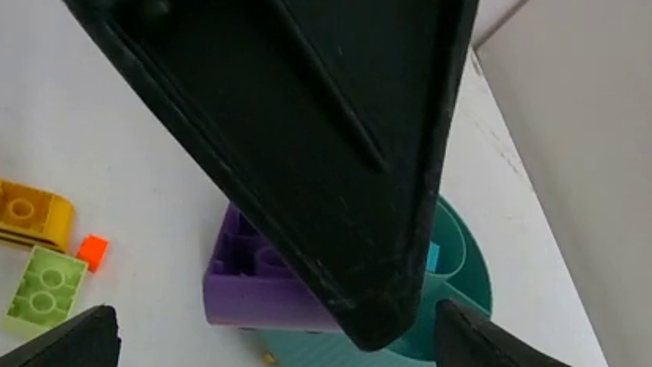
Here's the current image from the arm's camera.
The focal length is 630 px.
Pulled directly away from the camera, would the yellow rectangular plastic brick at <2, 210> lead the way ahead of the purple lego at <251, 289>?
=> Yes
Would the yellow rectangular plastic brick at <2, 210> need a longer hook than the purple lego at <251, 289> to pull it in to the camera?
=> Yes
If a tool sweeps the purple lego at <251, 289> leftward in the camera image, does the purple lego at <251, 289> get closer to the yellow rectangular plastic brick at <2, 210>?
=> Yes
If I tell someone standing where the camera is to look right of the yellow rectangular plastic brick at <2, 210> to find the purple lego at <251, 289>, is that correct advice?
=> Yes
